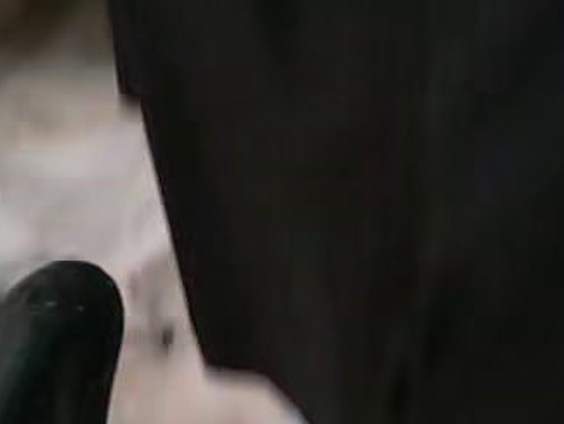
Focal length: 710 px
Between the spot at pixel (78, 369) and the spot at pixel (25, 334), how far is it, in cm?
0.8 cm
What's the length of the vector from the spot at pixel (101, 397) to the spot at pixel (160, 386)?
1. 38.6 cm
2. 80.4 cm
2
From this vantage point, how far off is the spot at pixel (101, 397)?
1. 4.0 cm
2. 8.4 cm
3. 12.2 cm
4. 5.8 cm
2
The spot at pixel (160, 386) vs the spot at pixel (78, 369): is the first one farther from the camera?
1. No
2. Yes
2
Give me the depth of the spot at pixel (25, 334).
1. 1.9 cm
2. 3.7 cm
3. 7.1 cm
3
